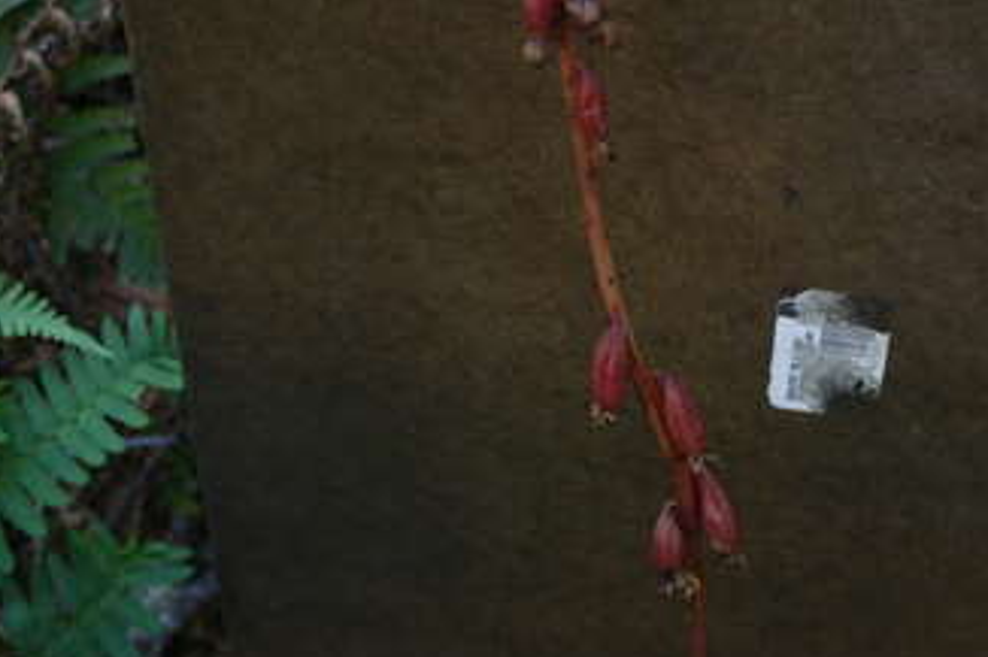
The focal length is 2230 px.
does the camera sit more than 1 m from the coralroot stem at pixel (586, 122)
no
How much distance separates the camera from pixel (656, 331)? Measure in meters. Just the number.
0.538
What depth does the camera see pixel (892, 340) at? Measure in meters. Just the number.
0.535
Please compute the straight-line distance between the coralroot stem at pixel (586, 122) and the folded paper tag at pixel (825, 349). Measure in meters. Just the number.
0.125
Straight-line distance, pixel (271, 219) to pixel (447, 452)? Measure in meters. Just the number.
0.080
